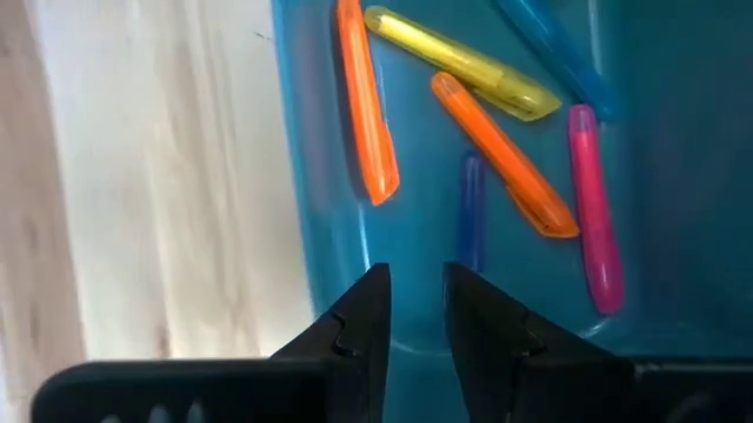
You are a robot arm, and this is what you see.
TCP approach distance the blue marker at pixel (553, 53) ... 7.7 cm
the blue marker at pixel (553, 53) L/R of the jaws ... right
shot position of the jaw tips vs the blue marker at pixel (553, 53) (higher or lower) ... lower
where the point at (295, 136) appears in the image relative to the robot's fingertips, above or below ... above
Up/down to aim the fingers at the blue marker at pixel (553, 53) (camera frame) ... up
